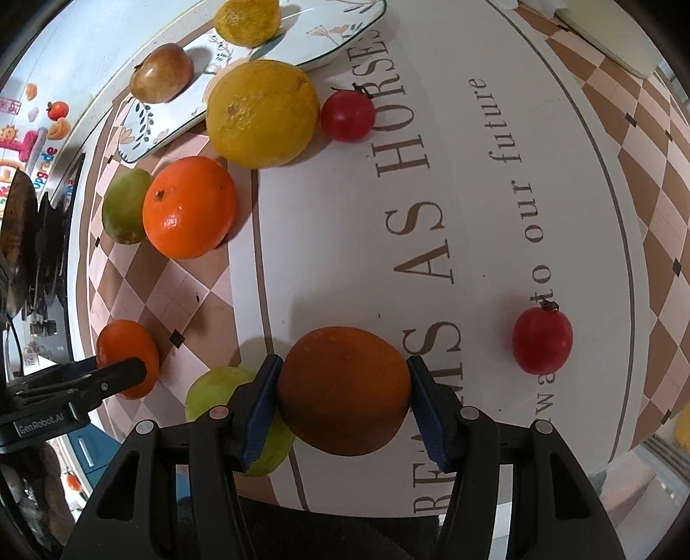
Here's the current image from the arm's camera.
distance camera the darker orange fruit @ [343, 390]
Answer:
About 9 centimeters
